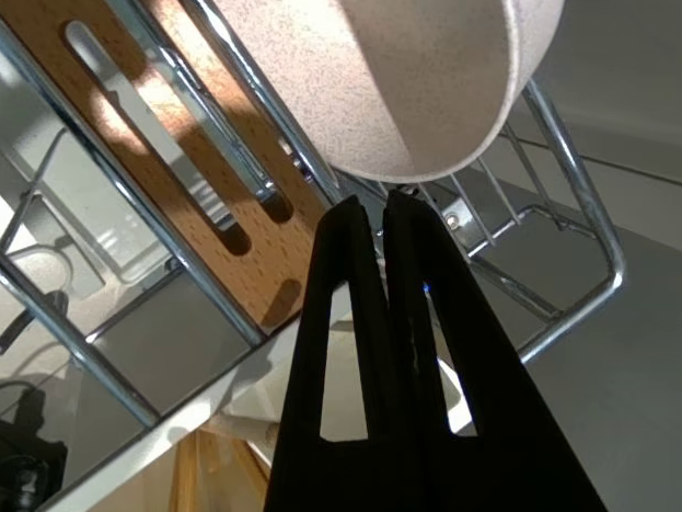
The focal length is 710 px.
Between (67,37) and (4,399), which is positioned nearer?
(67,37)

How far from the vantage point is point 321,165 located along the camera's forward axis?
0.234 meters

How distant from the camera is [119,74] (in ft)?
0.710

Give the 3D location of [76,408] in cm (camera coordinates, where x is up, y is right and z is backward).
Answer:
(-17.8, -31.0, -82.5)

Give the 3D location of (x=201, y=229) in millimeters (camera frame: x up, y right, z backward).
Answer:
(9, -45, -229)

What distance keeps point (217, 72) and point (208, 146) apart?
0.023 meters

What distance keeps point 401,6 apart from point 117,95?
3.73 inches

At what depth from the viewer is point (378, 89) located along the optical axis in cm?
24.9

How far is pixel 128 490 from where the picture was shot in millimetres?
268

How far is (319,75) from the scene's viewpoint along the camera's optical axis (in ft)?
0.822

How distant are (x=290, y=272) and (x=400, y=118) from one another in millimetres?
64

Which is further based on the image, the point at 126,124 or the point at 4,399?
the point at 4,399

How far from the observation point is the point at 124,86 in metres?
0.217

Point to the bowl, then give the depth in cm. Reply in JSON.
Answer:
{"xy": [380, 8], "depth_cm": 23.8}

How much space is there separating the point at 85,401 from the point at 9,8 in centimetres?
69.9

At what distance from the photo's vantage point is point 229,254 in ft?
0.767

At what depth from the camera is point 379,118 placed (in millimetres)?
249
